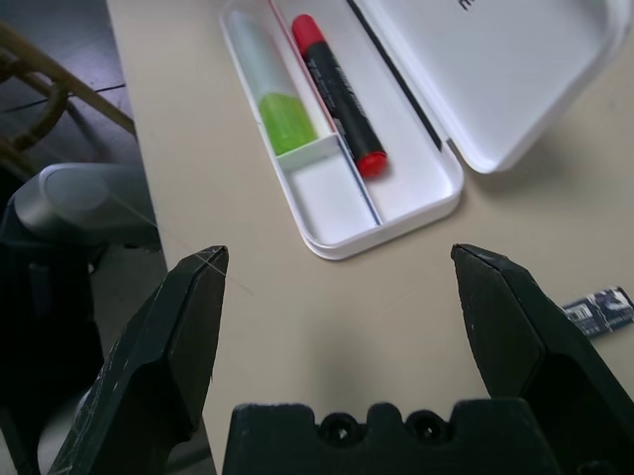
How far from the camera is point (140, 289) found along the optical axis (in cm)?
99.7

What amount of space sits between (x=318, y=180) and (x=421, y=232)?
0.06m

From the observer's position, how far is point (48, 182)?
1.242 ft

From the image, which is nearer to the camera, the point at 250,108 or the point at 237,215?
the point at 237,215

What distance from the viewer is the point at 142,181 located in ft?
1.45

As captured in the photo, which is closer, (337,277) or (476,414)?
(476,414)

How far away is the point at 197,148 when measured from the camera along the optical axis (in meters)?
0.24

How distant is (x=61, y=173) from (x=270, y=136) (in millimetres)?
287

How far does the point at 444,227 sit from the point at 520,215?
3.8 centimetres

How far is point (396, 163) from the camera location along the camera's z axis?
0.21m

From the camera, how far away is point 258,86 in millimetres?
231

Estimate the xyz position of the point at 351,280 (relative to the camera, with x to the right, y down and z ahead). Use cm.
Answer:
(2.0, 2.2, 19.6)

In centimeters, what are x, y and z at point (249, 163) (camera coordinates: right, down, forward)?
(-3.6, -4.3, 23.0)

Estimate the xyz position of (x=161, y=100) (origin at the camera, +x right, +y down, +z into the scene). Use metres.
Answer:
(-0.099, -0.090, 0.258)

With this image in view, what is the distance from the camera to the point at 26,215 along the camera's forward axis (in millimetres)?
371

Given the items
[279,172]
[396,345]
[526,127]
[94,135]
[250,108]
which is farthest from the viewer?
[94,135]

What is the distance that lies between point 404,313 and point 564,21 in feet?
0.43

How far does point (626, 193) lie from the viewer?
19.0 centimetres

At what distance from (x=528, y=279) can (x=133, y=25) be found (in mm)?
319

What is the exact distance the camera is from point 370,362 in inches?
7.08

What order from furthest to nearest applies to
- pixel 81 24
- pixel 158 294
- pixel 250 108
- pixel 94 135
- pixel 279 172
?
pixel 81 24
pixel 94 135
pixel 250 108
pixel 279 172
pixel 158 294

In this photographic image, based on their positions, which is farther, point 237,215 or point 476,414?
point 237,215

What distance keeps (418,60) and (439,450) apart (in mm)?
211
